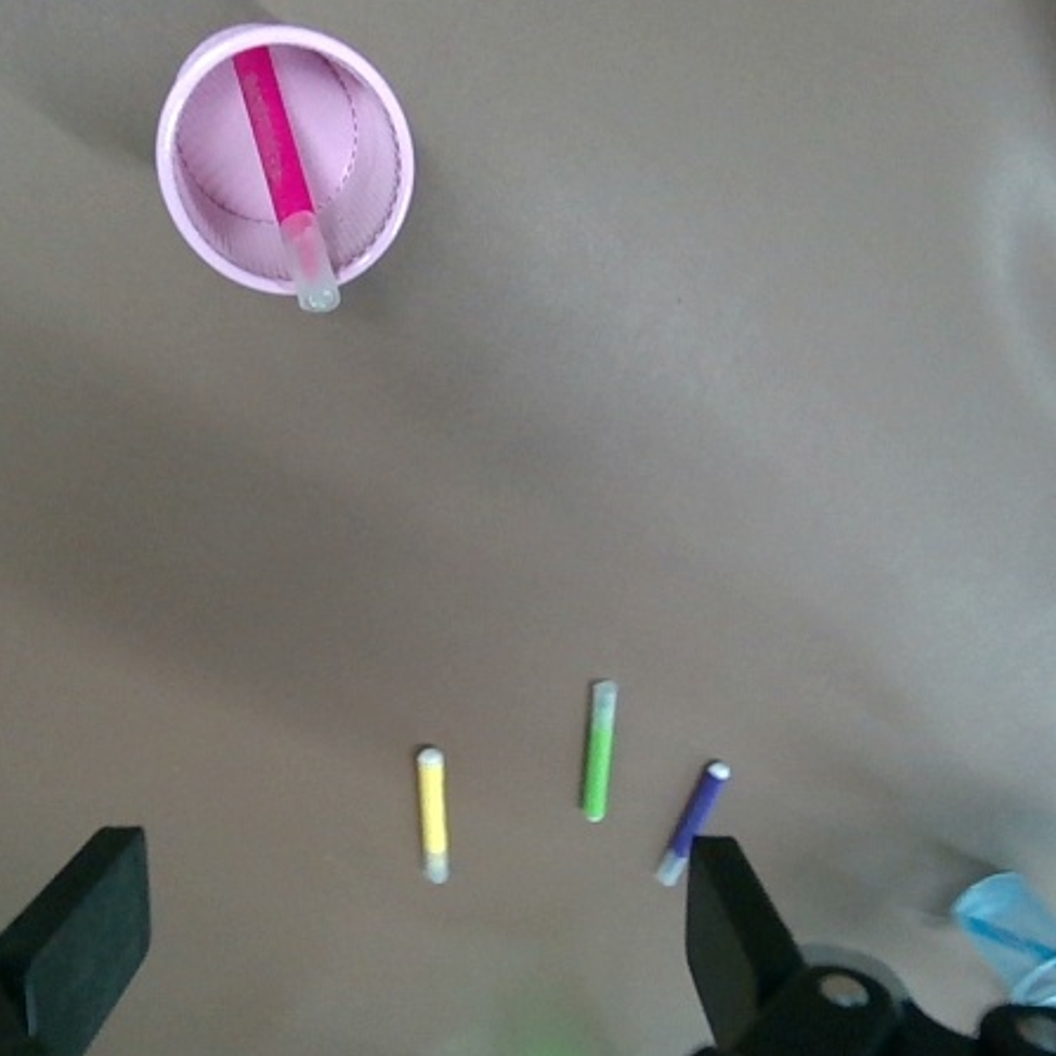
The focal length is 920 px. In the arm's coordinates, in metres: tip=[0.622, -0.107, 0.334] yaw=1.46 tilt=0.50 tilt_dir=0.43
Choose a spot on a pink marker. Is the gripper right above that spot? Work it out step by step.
Pink marker: pixel (272, 135)
Spot straight below the gripper: (264, 344)
Gap right in the image ≈ 0.011 m
Gap up in the image ≈ 0.101 m
Image right, in the arm's axes = (cos(yaw), sin(yaw)) = (cos(1.46), sin(1.46)) = (0.111, 0.994)
Image up, in the arm's axes = (-sin(yaw), cos(yaw)) = (-0.994, 0.111)
Move = gap right × image right + gap up × image up = 0.011 × (0.111, 0.994) + 0.101 × (-0.994, 0.111) = (-0.099, 0.022) m
Target = tip + move = (0.622, -0.107) + (-0.099, 0.022) = (0.523, -0.085) m
Distance to move = √((-0.099)² + 0.022²) = 0.101 m
Lined up (within 0.02 m)? 0.101 ≥ 0.02, so no
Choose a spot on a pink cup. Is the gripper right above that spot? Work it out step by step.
Pink cup: pixel (187, 216)
Spot straight below the gripper: (264, 344)
Gap right in the image ≈ -0.025 m
Gap up in the image ≈ 0.079 m
Image right, in the arm's axes = (cos(yaw), sin(yaw)) = (cos(1.46), sin(1.46)) = (0.111, 0.994)
Image up, in the arm's axes = (-sin(yaw), cos(yaw)) = (-0.994, 0.111)
Move = gap right × image right + gap up × image up = -0.025 × (0.111, 0.994) + 0.079 × (-0.994, 0.111) = (-0.081, -0.016) m
Target = tip + move = (0.622, -0.107) + (-0.081, -0.016) = (0.541, -0.123) m
Distance to move = √((-0.081)² + (-0.016)²) = 0.083 m
Lined up (within 0.02 m)? 0.083 ≥ 0.02, so no
